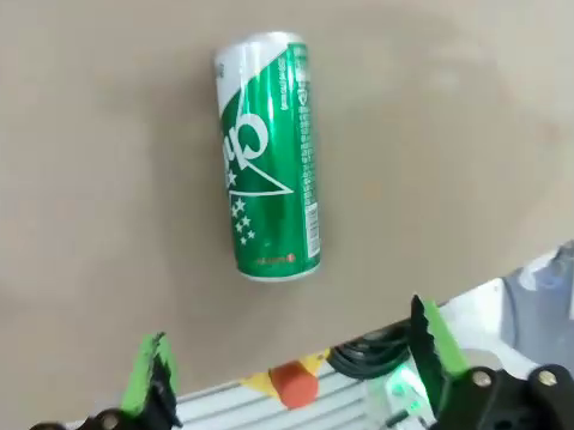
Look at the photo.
The brown desk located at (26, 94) — depth? Tell me briefly.
Roughly 21.5cm from the viewpoint.
How wide should I open the fingers to get around the green can? Answer in a sentence.
I'd estimate 4.9cm.
How long is the green can please? Tell me briefly.
Estimated 13.2cm.
